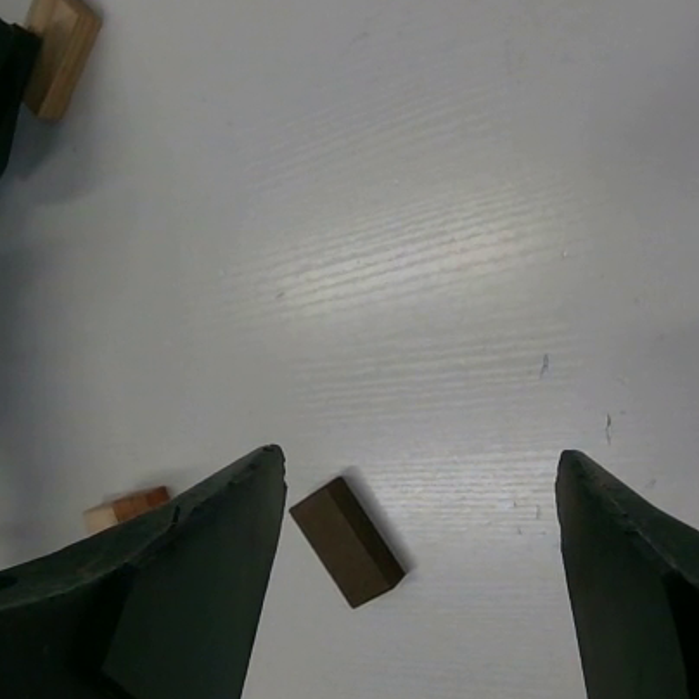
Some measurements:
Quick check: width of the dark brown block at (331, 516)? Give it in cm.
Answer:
3.1 cm.
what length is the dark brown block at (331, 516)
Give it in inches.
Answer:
2.3 in.
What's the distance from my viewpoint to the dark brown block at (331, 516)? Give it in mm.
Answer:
330 mm.
